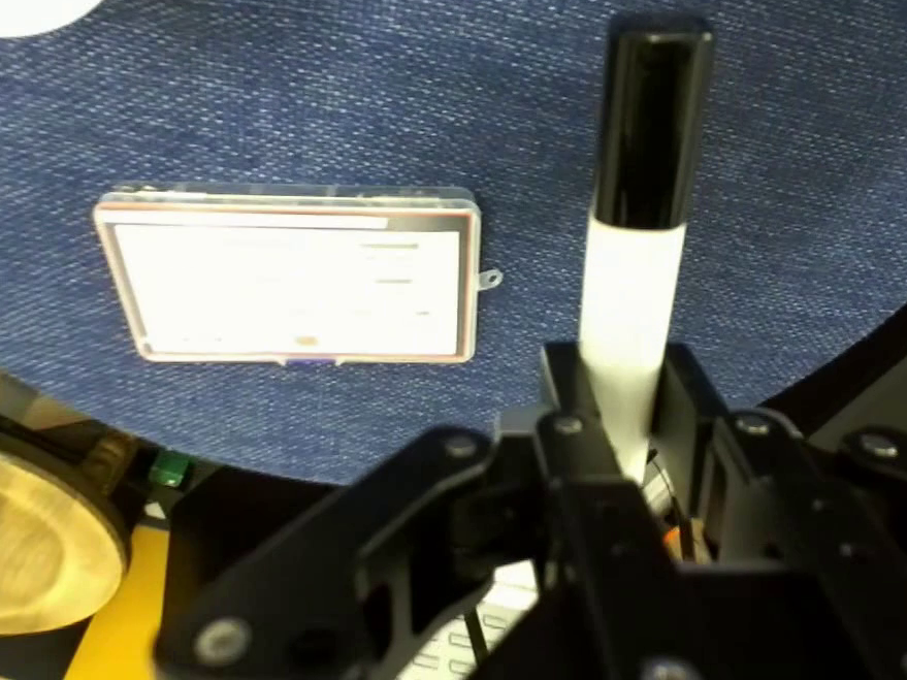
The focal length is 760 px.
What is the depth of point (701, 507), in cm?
13.8
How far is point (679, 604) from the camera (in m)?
0.078
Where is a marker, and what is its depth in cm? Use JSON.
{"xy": [660, 43], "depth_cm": 12.7}
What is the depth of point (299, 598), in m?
0.087
